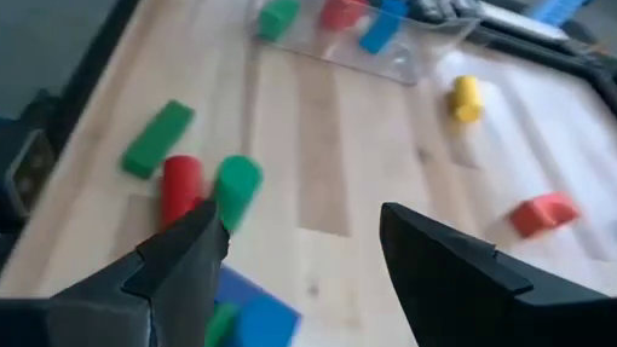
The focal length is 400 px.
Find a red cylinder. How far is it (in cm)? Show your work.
Position in the image: (180, 185)
Endpoints: (159, 191), (203, 193)
Apparent span = √((203 - 159)² + (193 - 191)²) = 44 px
Physical span ≈ 3.0 cm
Distance = focal length · physical span / apparent span = 400 · 3.0 / 44 = 27.3 cm
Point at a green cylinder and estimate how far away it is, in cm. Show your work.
Position in the image: (236, 183)
Endpoints: (214, 181), (252, 201)
Apparent span = √((252 - 214)² + (201 - 181)²) = 43 px
Physical span ≈ 2.7 cm
Distance = focal length · physical span / apparent span = 400 · 2.7 / 43 = 25.1 cm
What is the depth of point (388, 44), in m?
0.438
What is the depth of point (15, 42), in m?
1.348
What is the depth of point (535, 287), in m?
0.061
